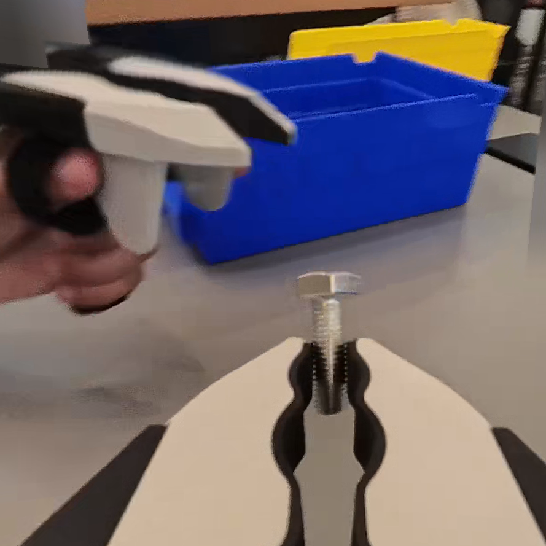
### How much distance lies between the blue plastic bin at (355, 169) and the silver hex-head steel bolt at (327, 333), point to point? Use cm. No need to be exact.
approx. 32 centimeters

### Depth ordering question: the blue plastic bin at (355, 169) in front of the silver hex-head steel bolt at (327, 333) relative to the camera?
no

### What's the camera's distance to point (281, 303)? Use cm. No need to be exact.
approx. 37 centimeters

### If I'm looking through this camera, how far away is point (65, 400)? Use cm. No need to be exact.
approx. 29 centimeters

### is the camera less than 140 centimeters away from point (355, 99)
yes

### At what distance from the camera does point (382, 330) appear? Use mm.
approx. 331 millimeters

